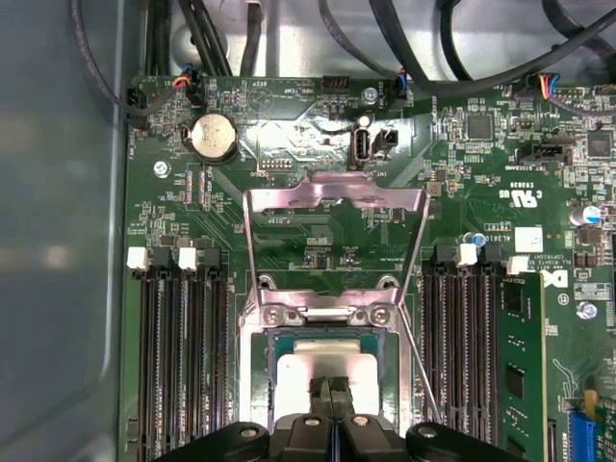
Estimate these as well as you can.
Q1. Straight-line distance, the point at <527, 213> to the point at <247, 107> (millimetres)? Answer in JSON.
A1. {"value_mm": 139}

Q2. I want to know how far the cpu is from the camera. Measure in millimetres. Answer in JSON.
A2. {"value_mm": 160}

